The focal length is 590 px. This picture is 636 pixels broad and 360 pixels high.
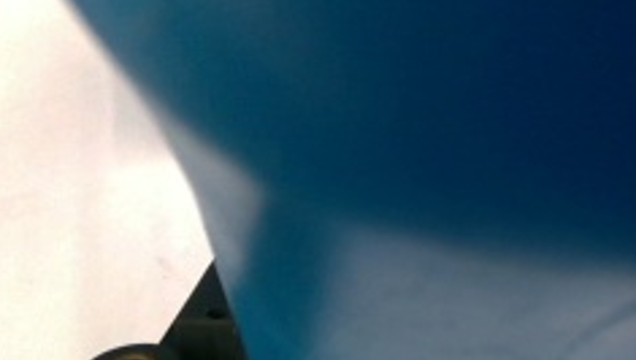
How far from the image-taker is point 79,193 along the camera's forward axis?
0.326 metres

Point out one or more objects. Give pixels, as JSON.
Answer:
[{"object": "bottle", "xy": [550, 109]}]

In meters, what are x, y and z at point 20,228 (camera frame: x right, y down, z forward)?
(-0.154, 0.026, 0.319)

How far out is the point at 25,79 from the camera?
1.250 ft

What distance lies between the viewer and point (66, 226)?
12.42 inches

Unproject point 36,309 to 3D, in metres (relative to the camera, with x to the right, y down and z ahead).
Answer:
(-0.135, 0.063, 0.291)

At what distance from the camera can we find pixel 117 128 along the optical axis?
0.349m

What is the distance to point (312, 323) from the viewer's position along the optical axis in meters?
0.055

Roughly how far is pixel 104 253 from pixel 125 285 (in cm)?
2.4

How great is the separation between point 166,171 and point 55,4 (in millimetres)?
174

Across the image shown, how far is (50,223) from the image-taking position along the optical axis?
31.8 centimetres

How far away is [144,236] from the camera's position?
0.306 meters

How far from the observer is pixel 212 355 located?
0.255ft

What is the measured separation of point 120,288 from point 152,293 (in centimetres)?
1.7

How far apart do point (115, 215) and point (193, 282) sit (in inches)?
2.43

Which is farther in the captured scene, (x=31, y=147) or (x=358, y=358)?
(x=31, y=147)
